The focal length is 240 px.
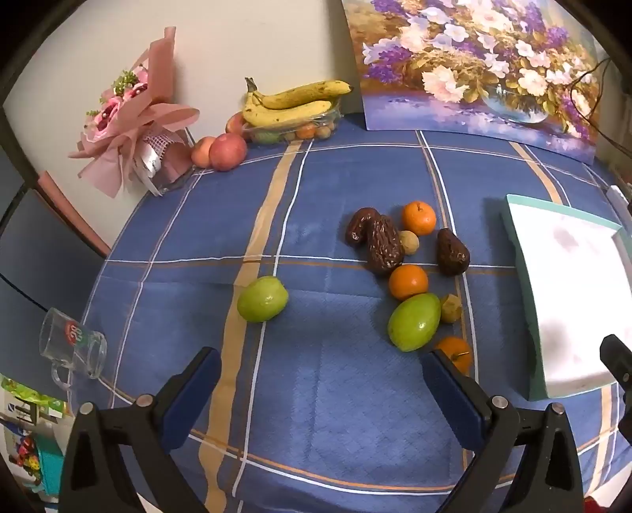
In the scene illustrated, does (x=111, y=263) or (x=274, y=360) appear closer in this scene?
(x=274, y=360)

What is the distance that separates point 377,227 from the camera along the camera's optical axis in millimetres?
219

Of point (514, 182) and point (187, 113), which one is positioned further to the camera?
point (187, 113)

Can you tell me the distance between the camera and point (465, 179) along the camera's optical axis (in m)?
0.272

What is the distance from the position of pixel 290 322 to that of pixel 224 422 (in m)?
0.121

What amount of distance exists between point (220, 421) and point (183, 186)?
0.449 metres

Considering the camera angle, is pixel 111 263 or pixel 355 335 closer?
pixel 355 335

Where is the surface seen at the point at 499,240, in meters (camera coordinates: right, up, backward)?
(0.206, 0.043, -0.221)

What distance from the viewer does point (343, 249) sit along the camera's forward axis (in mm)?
258

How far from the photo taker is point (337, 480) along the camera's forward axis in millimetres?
147

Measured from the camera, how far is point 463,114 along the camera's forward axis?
30.6 cm

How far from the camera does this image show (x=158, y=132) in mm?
298

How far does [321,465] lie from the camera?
0.513ft

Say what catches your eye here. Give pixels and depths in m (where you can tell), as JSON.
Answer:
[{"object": "glass mug", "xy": [72, 343]}, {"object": "clear fruit container", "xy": [290, 134]}, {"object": "green fruit", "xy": [262, 299], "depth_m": 0.213}, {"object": "fruits", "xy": [453, 252], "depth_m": 0.200}, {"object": "pink bouquet", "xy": [134, 118]}]

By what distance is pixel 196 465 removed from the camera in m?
0.166

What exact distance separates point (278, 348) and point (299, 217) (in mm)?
161

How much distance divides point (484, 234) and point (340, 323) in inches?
7.61

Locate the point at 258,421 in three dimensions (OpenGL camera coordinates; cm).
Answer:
(-5.5, -12.9, -18.6)
